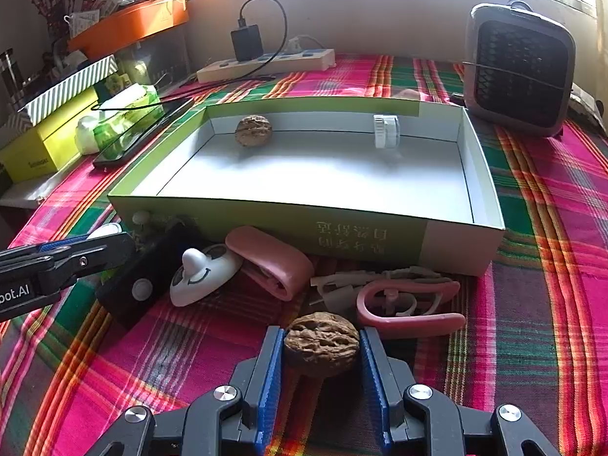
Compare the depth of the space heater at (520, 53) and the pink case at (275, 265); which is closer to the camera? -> The pink case
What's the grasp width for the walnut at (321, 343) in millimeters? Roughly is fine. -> About 28 mm
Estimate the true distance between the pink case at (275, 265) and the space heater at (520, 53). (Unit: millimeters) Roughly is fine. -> About 292 mm
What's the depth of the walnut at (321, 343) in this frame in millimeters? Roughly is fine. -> About 108 mm
